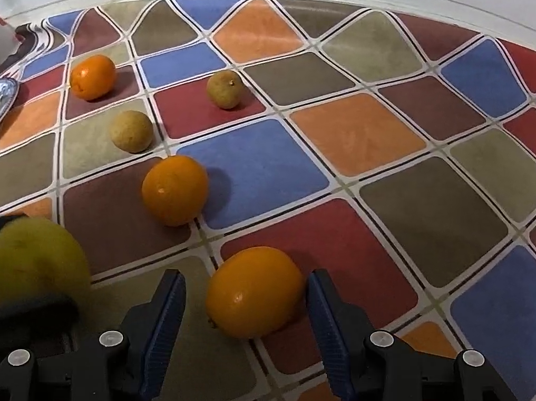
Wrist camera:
Input: From the camera's view, is it untrue that the small orange fruit at column 175, row 187 is not to the right of the tangerine at column 93, row 75?
[A] no
[B] yes
Output: [B] yes
Input: If an editor dragged the two together until they overlapped, respecting occlusion by depth, which of the tangerine at column 93, row 75 or the small orange fruit at column 175, row 187 would get covered?
[A] the tangerine
[B] the small orange fruit
Output: [A] the tangerine
Input: In the image, which direction should the small orange fruit at column 175, row 187 be nudged to increase its distance from the tangerine at column 93, row 75, right or left?
[A] right
[B] left
Output: [A] right
